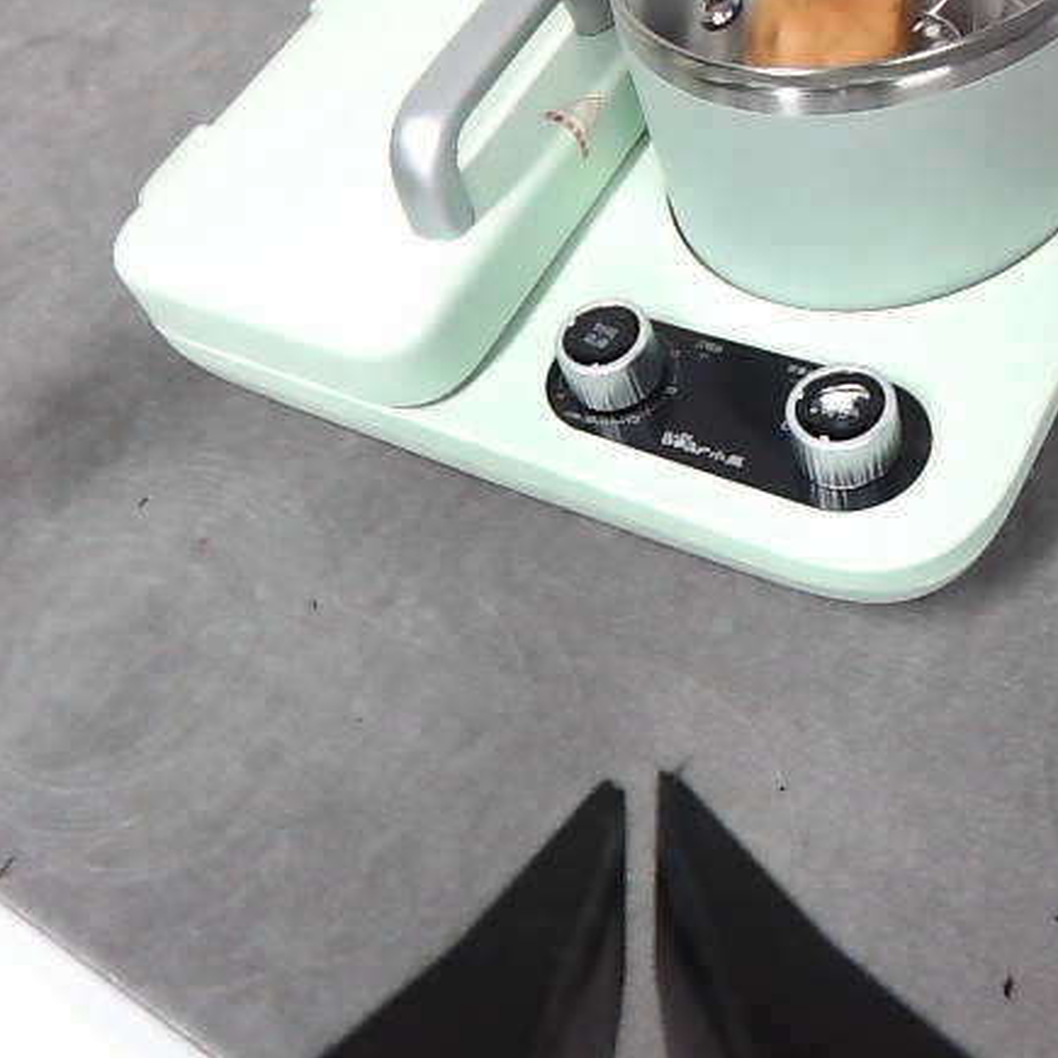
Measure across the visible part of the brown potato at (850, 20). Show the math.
True size ≈ 4.8 cm
Edge pixels: (750, 20), (910, 20)
Size in the image = 910 − 750 = 160 px
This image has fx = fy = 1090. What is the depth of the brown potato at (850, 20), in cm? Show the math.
Distance from the camera = focal length × true size / size in the image = 1090 × 4.8 / 160 = 32.7 cm
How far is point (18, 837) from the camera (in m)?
0.41
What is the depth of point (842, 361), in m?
0.36
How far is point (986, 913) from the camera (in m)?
0.31
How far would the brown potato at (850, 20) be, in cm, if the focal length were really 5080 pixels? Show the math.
Distance from the camera = focal length × true size / size in the image = 5080 × 4.8 / 160 = 152.4 cm
